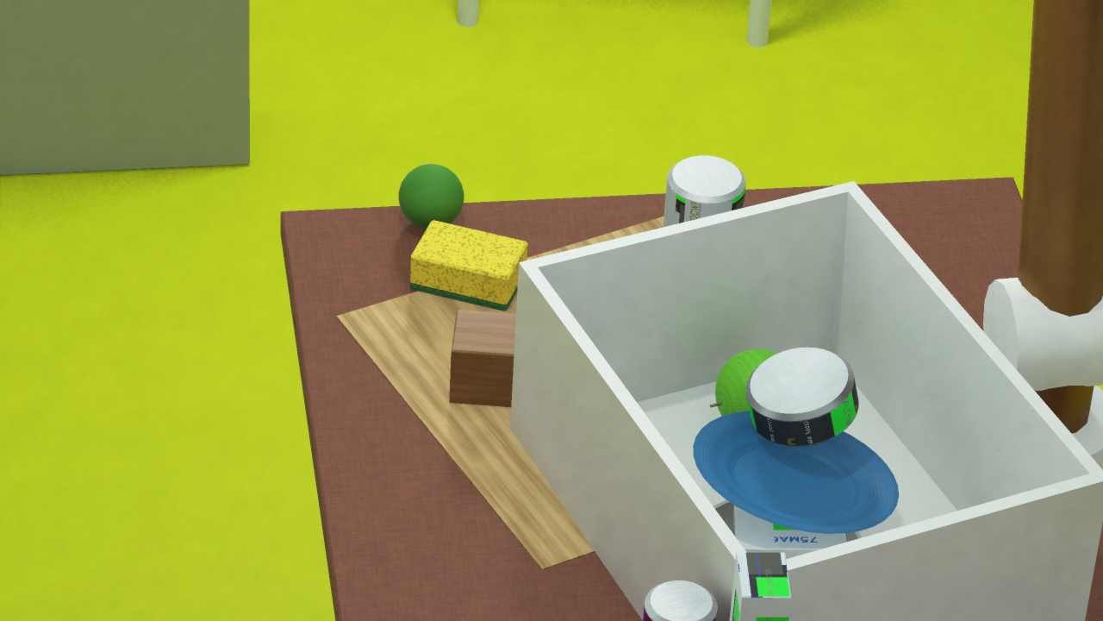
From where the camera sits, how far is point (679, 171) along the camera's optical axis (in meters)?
3.156

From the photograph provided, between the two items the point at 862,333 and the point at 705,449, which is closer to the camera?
the point at 705,449

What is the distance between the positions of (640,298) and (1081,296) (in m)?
0.351

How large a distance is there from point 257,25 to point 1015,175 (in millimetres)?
1003

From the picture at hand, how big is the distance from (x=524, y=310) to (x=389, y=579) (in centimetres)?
24.0

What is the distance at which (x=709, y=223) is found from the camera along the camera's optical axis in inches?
118.89

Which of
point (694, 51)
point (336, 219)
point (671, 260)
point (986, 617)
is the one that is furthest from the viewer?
point (694, 51)

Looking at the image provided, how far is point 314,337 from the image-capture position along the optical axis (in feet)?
10.353

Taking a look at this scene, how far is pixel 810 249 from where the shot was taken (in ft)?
10.118

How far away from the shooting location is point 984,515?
275.6 centimetres

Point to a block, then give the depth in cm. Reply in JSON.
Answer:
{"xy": [482, 358], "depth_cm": 306.3}

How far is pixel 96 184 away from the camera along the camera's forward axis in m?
4.624

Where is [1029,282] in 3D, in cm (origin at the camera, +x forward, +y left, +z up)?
(298.3, -37.8, 2.2)

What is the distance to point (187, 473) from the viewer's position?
4.205 meters

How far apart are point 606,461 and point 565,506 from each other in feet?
0.376

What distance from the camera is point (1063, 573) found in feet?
9.306

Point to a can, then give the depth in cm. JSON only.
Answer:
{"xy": [802, 397], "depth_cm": 291.1}

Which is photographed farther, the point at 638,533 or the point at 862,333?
the point at 862,333

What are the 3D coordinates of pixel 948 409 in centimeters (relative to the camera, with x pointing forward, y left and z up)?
(298.7, -31.4, -7.8)
